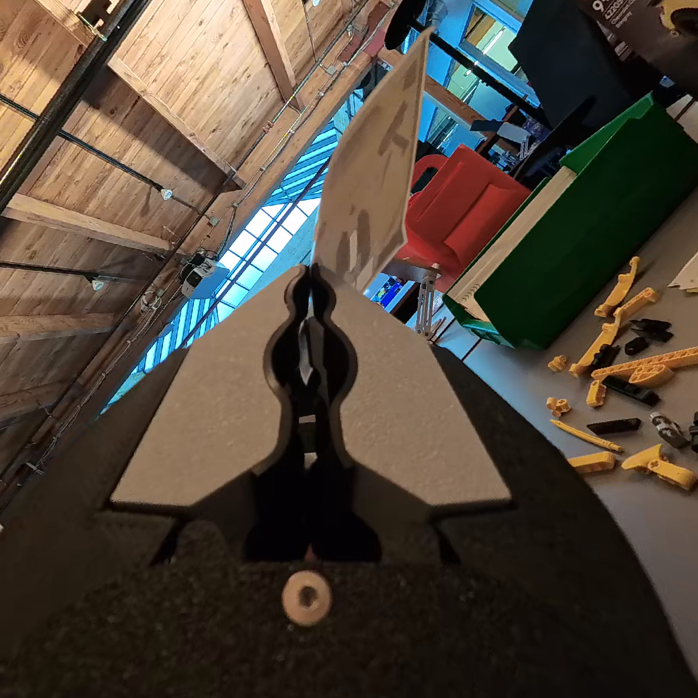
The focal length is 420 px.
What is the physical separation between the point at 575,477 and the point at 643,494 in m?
0.226

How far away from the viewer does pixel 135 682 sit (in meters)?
0.045

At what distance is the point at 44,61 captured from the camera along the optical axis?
2356 millimetres

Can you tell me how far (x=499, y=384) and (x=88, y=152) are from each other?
391.6 cm

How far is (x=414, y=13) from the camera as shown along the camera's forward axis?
255.8 cm

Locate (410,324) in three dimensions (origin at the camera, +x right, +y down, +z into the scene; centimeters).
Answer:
(25.4, -12.3, 180.8)

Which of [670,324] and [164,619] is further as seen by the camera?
[670,324]

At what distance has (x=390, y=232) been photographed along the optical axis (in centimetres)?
13.7

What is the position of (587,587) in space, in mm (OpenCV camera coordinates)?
(31, 30, 60)

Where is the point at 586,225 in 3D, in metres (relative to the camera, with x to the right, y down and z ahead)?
(0.253, -0.138, 0.461)

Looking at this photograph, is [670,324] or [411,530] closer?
[411,530]

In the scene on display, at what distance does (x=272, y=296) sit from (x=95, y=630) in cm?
7.9

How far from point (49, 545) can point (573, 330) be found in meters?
0.498

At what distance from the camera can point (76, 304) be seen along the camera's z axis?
4.498m

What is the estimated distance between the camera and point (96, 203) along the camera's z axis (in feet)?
12.028

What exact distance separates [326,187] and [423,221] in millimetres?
958

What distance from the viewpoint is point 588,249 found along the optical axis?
1.529 feet

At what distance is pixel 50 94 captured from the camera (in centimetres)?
254.0

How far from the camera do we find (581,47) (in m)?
1.048

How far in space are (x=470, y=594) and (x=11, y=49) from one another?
3.442m
